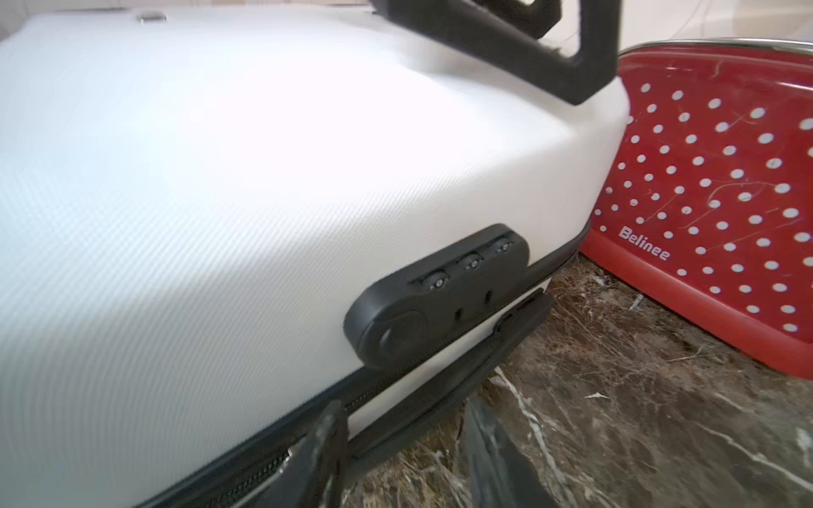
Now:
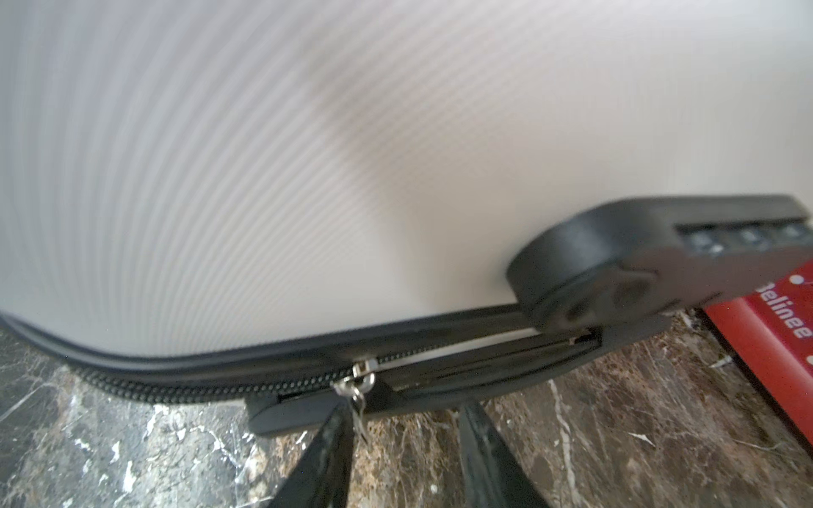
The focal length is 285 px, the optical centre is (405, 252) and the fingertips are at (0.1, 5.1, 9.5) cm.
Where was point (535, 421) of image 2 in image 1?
[506, 425]
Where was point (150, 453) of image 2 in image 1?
out of view
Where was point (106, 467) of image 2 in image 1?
out of view
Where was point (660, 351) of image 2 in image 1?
[587, 316]
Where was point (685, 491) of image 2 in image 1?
[644, 424]
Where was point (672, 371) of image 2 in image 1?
[601, 327]
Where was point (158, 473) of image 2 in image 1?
out of view
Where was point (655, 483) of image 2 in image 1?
[619, 429]
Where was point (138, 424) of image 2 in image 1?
out of view
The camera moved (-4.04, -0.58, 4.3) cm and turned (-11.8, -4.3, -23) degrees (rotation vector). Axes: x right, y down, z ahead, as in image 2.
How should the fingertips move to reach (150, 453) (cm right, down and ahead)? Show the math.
Match in image 1: out of view, so can't triangulate
Depth ~ 15.4 cm
Right of the camera ~ -13.8 cm
Down from the camera ~ 10.2 cm
Offset = (right, down, depth) - fingertips = (-13.8, 10.2, 15.4) - (0.1, 5.1, 9.5) = (-13.9, 5.1, 5.9) cm
Between the fingers? no
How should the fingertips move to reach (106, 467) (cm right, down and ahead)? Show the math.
Match in image 1: out of view, so can't triangulate
Depth ~ 14.9 cm
Right of the camera ~ -15.7 cm
Down from the camera ~ 10.5 cm
Offset = (right, down, depth) - fingertips = (-15.7, 10.5, 14.9) - (0.1, 5.1, 9.5) = (-15.8, 5.4, 5.4) cm
Between the fingers? no
